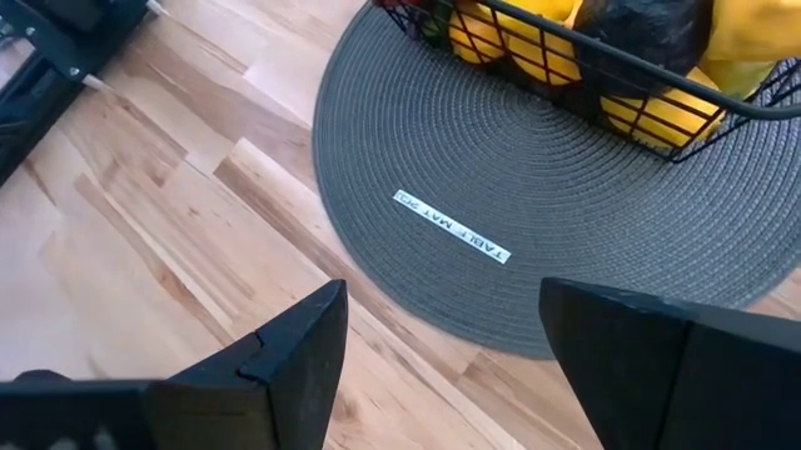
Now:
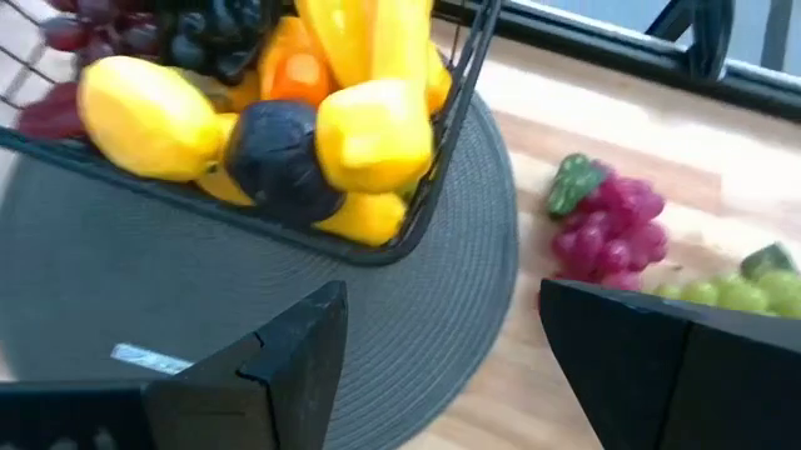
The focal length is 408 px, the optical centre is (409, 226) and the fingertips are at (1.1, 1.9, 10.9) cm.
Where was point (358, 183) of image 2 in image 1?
[754, 41]
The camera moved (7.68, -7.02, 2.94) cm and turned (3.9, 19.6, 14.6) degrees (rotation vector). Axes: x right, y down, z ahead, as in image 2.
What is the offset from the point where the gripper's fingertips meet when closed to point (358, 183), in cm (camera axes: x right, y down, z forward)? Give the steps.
In image 1: (754, 41)
Lens distortion: small
Corrected for the turn = (754, 41) rotated by (-3.9, -19.6, -14.6) degrees = (518, 52)
Parallax in x = 518 − 358 = 160 px
Pixels from centre = 518 − 409 = 109 px
Depth = (focal length × move right − pixels from centre × move ahead) / parallax = (408 × 7.68 − 109 × 2.94) / 160 = (3133.44 − 320.46) / 160 = 2812.98 / 160 = 17.6 cm
Right of the camera = (x − centre x) × depth / focal length = (358 − 409) × 17.6 / 408 = -2.2 cm
Down from the camera = (y − centre y) × depth / focal length = (183 − 226) × 17.6 / 408 = -1.9 cm
Offset = (right, down, depth) − fingertips = (-2.2, -1.9, 17.6) − (1.1, 1.9, 10.9) = (-3.3, -3.8, 6.7) cm
Would closing now pinch that exact spot? no
